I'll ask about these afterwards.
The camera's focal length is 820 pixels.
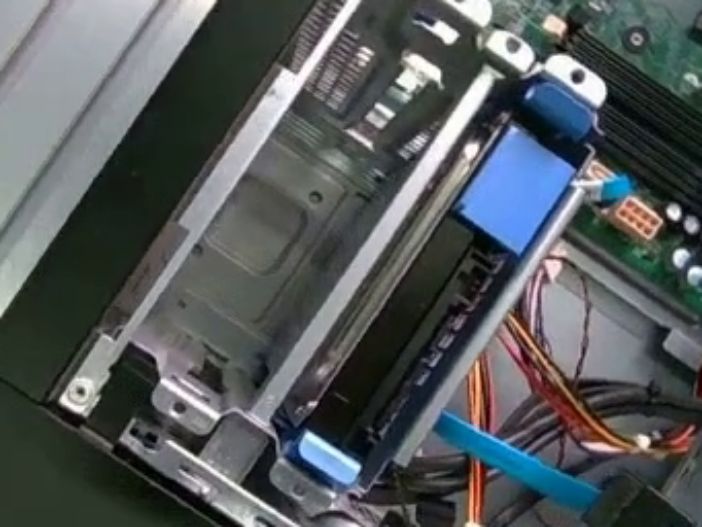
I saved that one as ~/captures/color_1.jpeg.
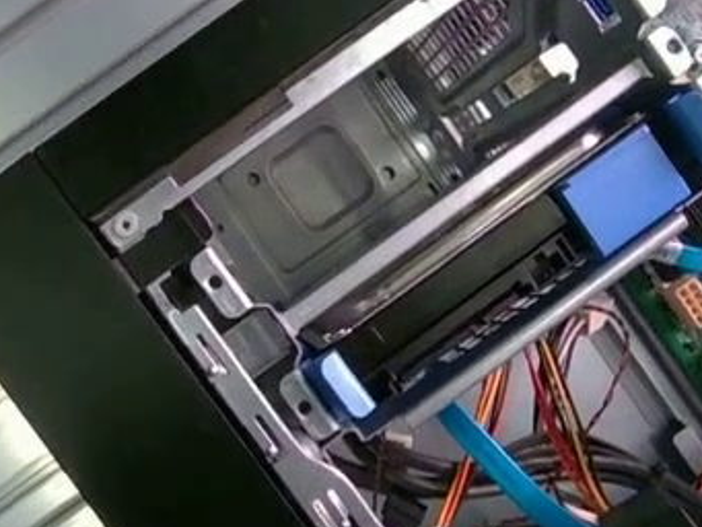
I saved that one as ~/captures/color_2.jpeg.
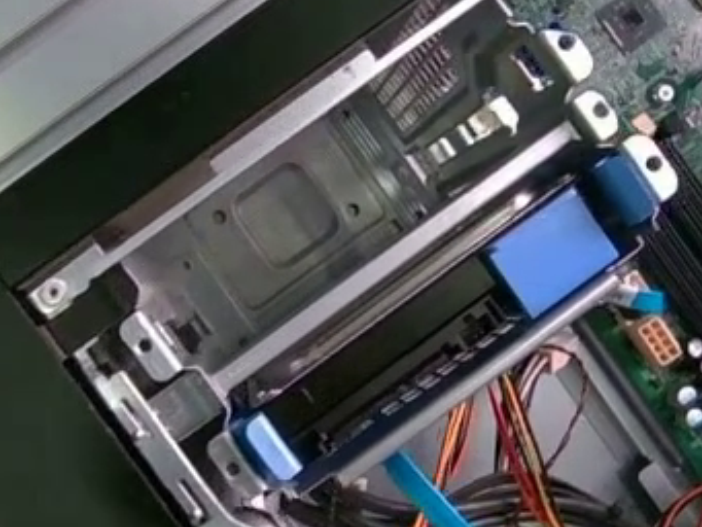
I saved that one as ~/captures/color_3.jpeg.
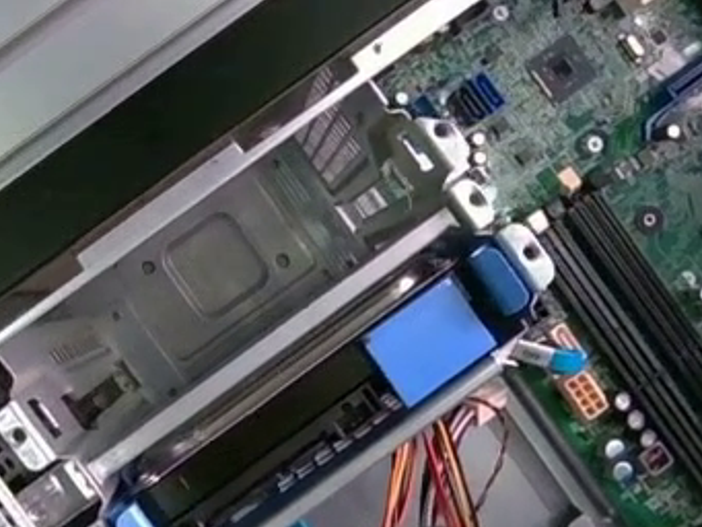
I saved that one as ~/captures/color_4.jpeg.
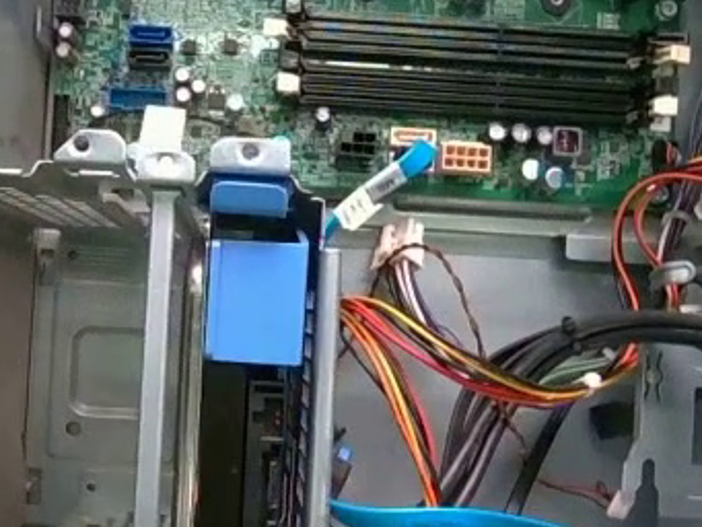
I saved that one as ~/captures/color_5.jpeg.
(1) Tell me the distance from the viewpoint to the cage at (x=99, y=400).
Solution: Approximately 31.3 cm.
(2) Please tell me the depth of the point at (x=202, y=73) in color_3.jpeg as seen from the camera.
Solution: Approximately 17.6 cm.
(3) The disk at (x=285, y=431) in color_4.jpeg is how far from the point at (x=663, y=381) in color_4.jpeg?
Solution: Approximately 20.7 cm.
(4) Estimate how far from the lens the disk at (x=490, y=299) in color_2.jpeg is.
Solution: Approximately 20.2 cm.
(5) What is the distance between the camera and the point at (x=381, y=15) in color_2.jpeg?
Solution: Approximately 18.1 cm.
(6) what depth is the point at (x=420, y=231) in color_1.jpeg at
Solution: Approximately 21.3 cm.
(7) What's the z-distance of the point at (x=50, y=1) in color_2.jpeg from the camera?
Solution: Approximately 33.6 cm.
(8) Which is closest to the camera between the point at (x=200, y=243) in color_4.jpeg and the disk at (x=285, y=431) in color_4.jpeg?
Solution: The disk at (x=285, y=431) in color_4.jpeg.
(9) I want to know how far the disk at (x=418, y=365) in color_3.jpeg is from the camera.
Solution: Approximately 20.2 cm.
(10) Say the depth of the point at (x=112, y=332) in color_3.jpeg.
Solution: Approximately 18.4 cm.
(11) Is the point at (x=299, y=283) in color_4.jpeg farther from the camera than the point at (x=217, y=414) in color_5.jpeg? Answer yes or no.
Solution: Yes.
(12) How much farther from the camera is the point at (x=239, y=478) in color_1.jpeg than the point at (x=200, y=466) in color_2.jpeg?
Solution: 2.9 cm.
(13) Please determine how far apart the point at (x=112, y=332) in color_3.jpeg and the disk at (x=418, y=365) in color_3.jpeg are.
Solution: Approximately 7.4 cm.
